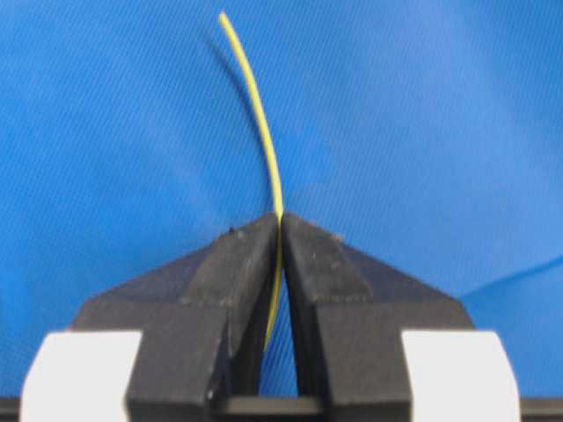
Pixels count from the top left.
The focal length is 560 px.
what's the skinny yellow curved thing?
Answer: it's a thin flexible strand, maybe a piece of wire or tubing.
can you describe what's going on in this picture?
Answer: a gripper with two dark fingers is closed around a thin, bendy yellow strand. the strand curves up toward the top left, over a smooth blue surface that looks like fabric. there's a faint crease or seam in the blue over on the right.
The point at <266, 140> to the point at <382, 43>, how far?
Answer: 4.7 cm.
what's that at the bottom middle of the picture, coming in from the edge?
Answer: those are the two dark fingers of a gripper, with white parts on the outer sides.
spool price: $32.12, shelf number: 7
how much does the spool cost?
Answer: $32.12
